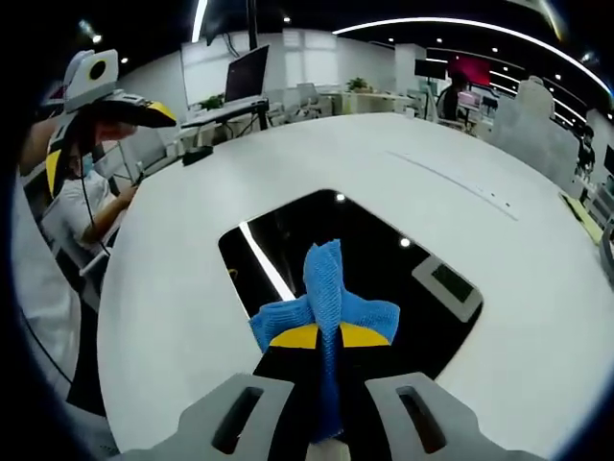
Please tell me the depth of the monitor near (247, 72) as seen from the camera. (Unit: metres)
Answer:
about 0.587 m
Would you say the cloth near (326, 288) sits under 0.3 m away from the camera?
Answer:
yes
